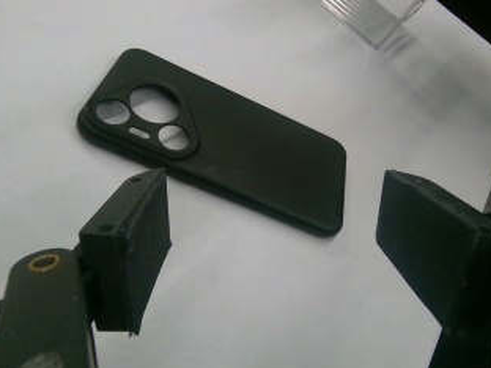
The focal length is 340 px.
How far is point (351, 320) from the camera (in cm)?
19.3
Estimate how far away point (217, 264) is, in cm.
17.9
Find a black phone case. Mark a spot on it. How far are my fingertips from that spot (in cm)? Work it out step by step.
Where the fingertips would meet: pixel (269, 195), depth ≈ 11.2 cm
Black phone case: pixel (254, 158), depth ≈ 20.9 cm
Ahead = object depth - fingertip depth = 20.9 - 11.2 = 9.7 cm
Right of the fingertips ≈ -0.1 cm
Down from the fingertips ≈ -2.1 cm
Total distance = √(ahead² + right² + down²) = √(9.7² + (-0.1)² + (-2.1)²) = 9.9 cm
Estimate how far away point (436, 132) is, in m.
0.32
